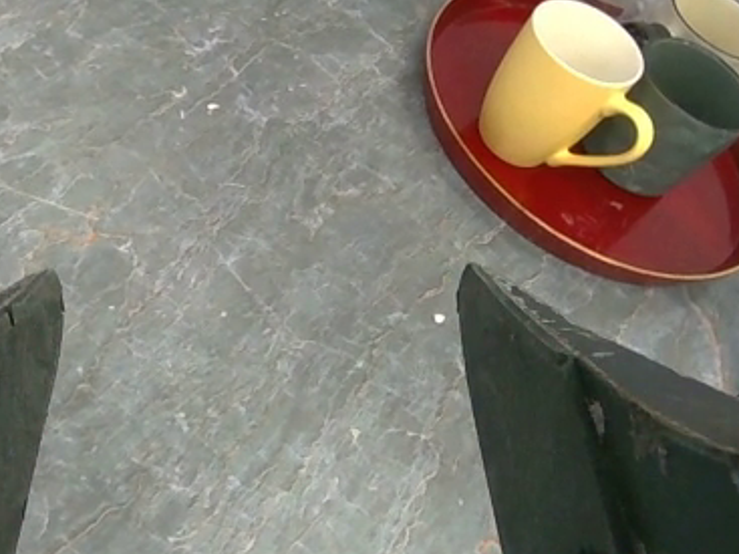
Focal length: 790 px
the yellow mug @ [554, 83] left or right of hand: right
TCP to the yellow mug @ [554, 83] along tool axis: 0.294 m
